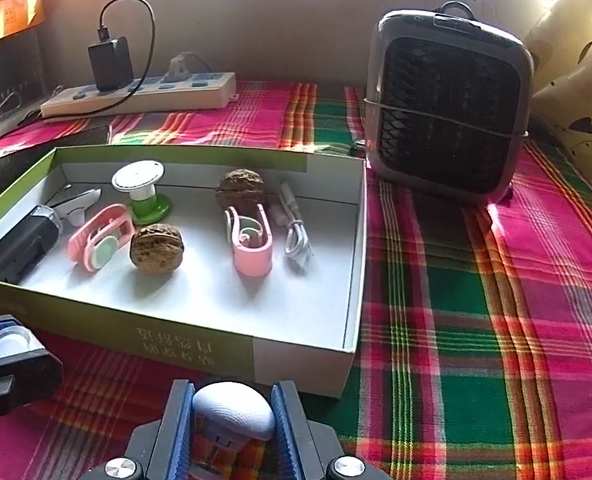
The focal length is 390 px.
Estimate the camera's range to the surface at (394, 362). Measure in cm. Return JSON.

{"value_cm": 17.5}

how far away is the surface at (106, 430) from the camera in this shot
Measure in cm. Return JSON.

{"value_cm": 13.8}

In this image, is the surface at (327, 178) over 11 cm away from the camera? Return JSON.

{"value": true}

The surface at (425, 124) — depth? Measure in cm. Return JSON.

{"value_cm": 25.7}

